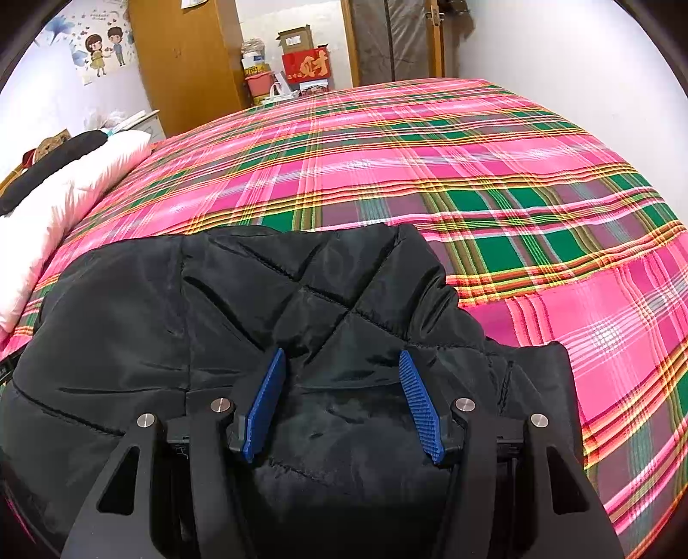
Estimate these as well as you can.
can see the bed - YES
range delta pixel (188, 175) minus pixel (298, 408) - 32.3 cm
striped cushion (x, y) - not found
